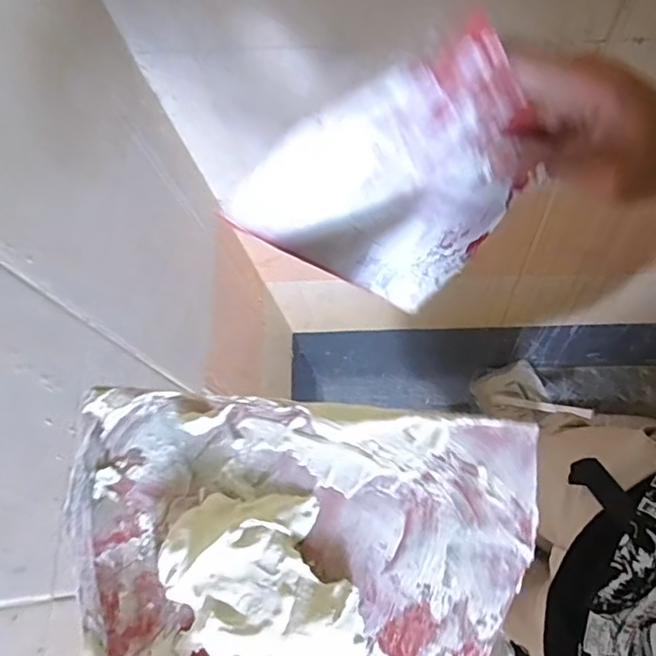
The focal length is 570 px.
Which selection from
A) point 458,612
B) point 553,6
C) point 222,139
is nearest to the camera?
point 458,612

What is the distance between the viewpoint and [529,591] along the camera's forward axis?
71.1 cm

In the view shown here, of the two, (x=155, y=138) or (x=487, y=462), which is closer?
(x=487, y=462)

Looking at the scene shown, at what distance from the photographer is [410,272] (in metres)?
0.349

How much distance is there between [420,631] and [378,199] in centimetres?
19.0

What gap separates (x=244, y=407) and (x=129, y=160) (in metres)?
0.406

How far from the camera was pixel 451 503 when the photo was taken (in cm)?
21.0

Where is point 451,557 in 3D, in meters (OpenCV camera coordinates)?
(0.046, 0.085, 0.205)

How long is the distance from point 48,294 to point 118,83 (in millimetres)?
235

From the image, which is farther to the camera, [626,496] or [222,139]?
[222,139]

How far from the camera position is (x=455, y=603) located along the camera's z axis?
20.2cm

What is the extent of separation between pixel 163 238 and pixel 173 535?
462mm

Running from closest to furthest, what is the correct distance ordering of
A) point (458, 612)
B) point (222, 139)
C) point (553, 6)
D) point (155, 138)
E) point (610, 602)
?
point (458, 612), point (610, 602), point (553, 6), point (155, 138), point (222, 139)

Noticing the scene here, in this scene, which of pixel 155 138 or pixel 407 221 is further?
pixel 155 138

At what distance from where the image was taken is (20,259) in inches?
16.29

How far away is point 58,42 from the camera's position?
0.470 meters

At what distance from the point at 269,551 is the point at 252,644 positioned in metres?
0.030

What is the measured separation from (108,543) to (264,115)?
1.768 feet

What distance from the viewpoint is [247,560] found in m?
0.207

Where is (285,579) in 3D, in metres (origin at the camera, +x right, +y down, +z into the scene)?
(-0.014, 0.089, 0.205)

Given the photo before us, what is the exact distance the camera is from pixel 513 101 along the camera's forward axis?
26.9 centimetres

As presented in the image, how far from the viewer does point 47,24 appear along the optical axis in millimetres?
459

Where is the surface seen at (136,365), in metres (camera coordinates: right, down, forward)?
(-0.174, 0.036, 0.572)
